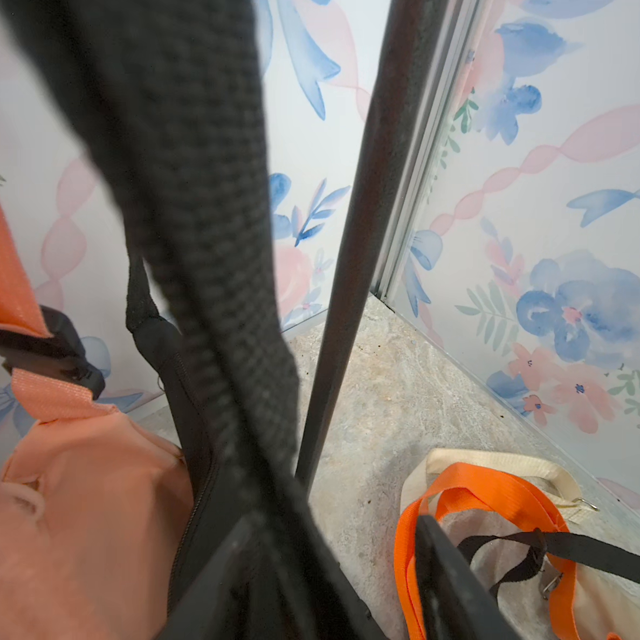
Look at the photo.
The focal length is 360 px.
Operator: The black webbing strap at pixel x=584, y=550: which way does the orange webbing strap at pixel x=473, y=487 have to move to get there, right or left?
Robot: right
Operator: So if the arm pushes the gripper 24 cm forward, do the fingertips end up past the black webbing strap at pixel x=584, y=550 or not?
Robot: Yes.
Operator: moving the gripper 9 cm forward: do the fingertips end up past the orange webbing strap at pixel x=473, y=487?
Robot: No.
